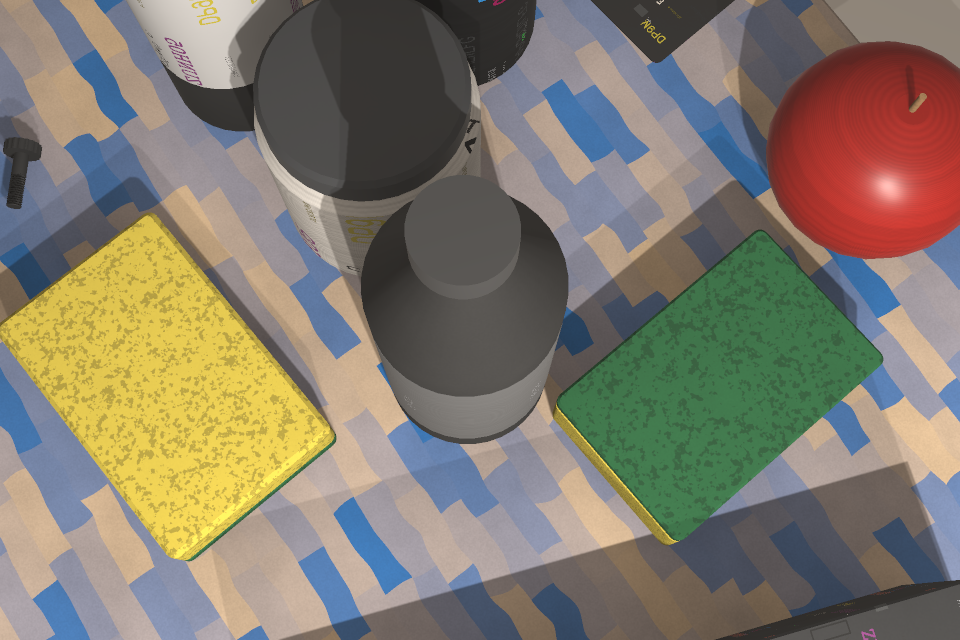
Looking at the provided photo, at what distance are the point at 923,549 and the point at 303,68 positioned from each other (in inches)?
11.31

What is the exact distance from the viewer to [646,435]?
1.379 ft

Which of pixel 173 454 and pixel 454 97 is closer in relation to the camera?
pixel 454 97

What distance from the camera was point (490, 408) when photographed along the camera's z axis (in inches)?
15.01

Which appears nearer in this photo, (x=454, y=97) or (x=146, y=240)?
(x=454, y=97)

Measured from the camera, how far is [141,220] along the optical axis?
1.470 ft

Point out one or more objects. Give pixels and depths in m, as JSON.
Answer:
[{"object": "sponge", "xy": [166, 387], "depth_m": 0.432}, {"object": "bolt", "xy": [19, 166], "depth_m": 0.469}]

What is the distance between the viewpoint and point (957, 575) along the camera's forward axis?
43.9cm

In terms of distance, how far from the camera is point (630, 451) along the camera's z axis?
0.42 m

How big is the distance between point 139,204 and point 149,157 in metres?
0.02

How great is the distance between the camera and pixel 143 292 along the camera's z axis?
17.36 inches

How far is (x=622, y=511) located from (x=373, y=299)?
15.6cm

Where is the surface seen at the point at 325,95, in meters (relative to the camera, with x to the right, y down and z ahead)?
(-0.050, -0.073, 0.381)

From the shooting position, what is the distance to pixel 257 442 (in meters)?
0.43

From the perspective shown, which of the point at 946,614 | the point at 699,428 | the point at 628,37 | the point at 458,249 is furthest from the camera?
the point at 628,37

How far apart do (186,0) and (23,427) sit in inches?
7.12

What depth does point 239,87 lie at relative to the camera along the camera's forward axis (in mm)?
446

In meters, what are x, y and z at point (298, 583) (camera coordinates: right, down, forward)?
(-0.068, 0.099, 0.438)
